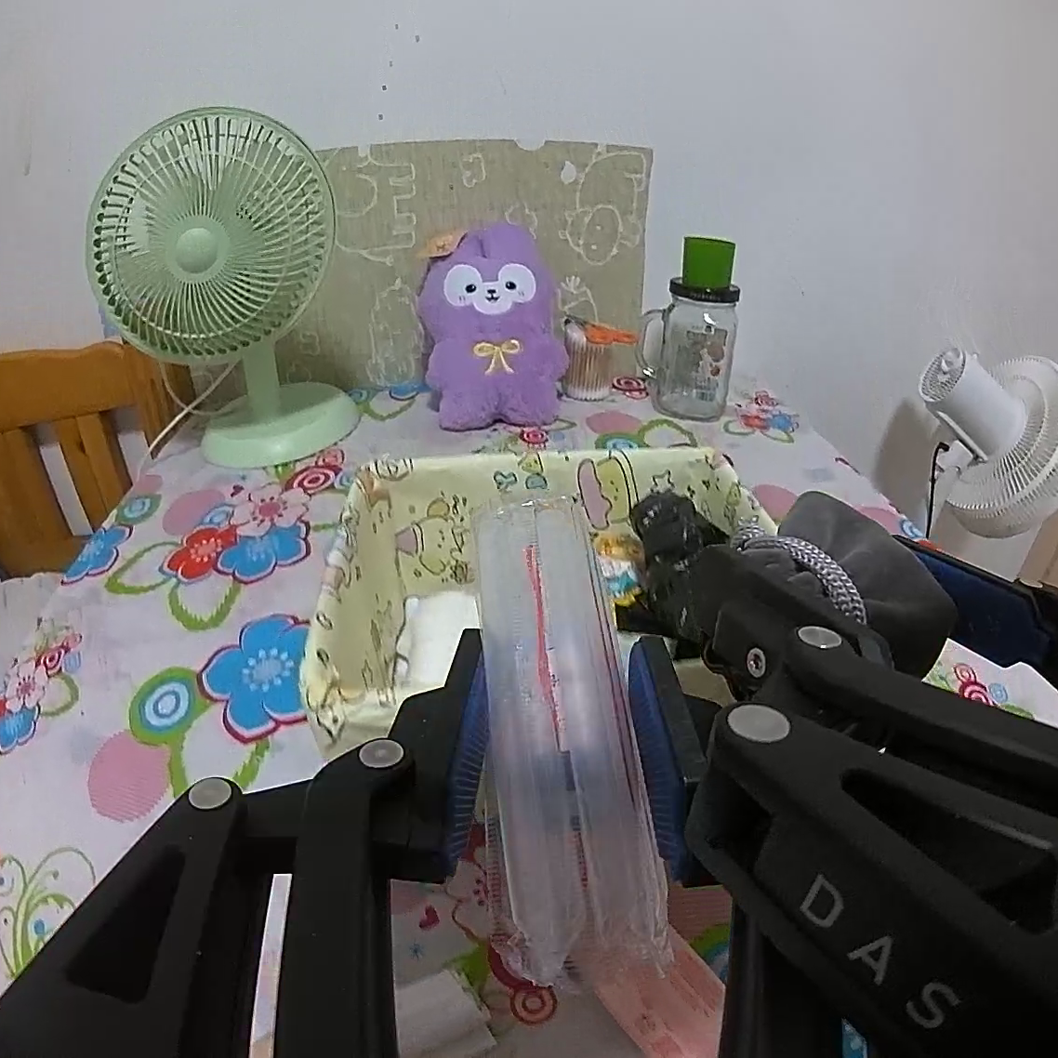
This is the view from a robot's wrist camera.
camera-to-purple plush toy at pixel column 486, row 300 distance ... 0.528 m
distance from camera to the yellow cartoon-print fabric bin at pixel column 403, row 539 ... 0.304 m
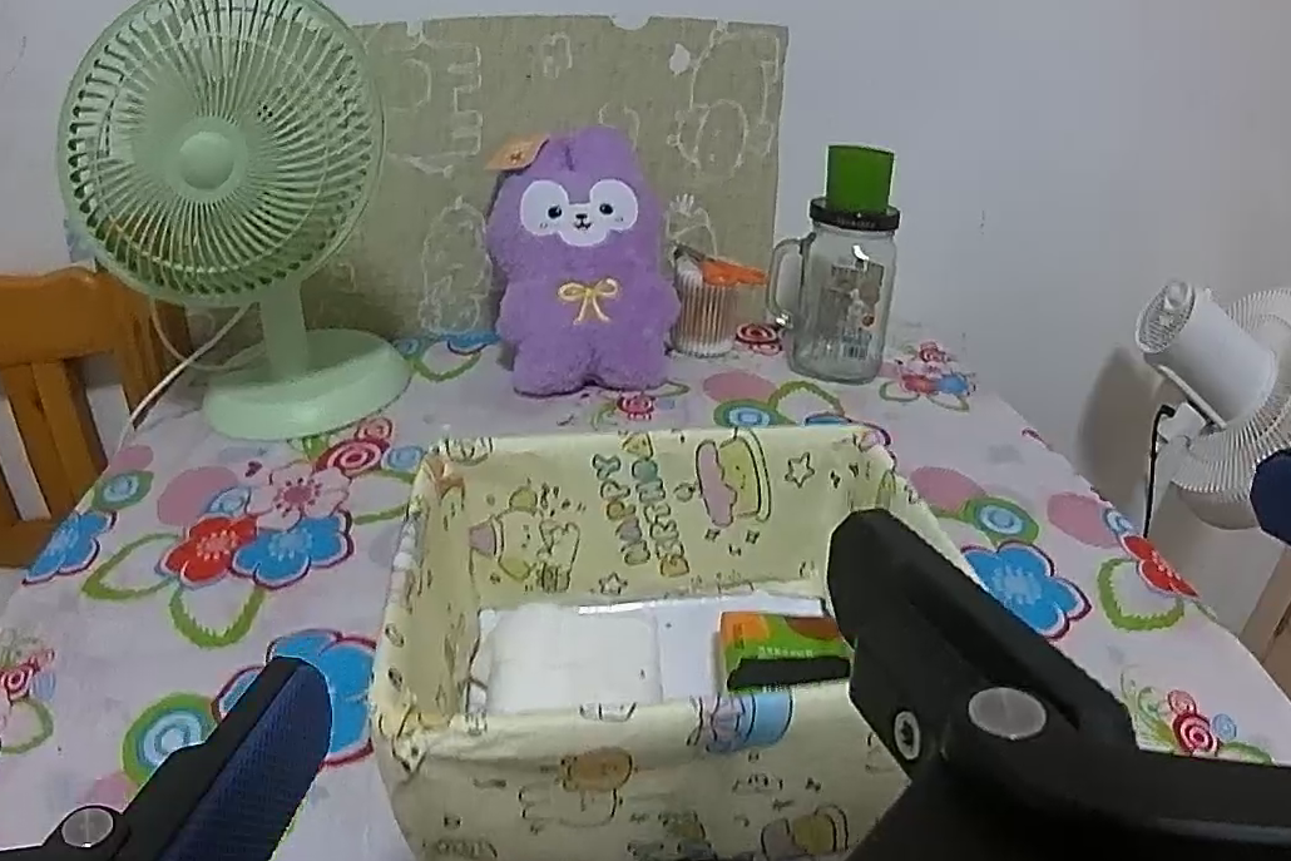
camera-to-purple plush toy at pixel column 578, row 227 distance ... 0.567 m
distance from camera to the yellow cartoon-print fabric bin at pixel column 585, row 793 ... 0.207 m
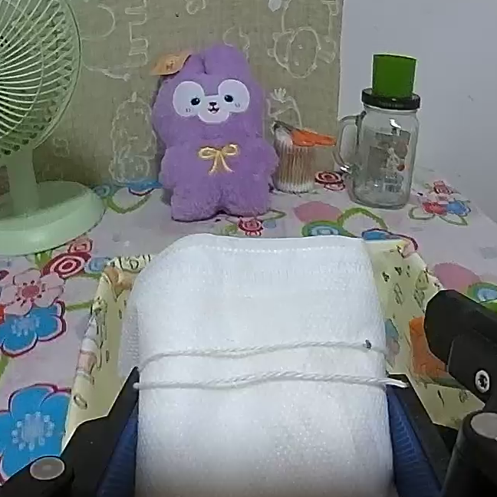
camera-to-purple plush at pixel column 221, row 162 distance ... 0.522 m
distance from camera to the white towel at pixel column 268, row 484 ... 0.087 m
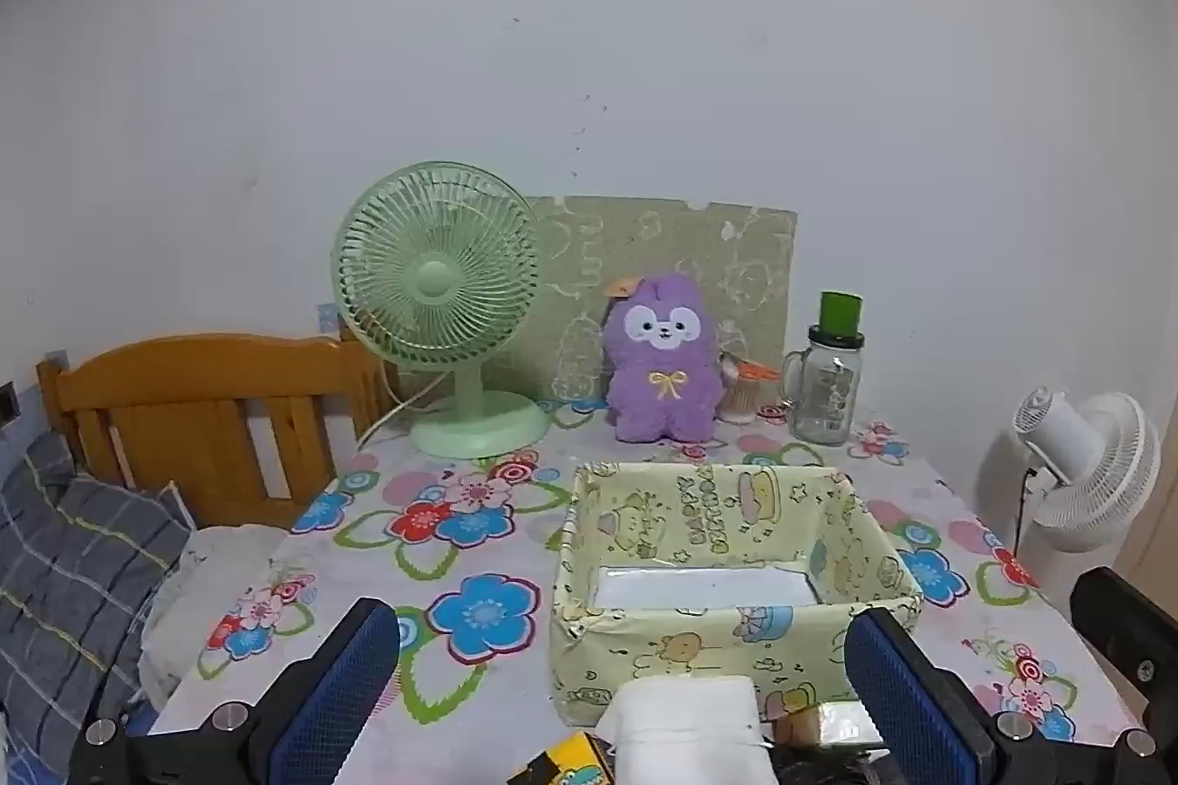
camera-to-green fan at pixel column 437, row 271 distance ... 0.458 m
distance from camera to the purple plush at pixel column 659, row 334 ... 0.632 m
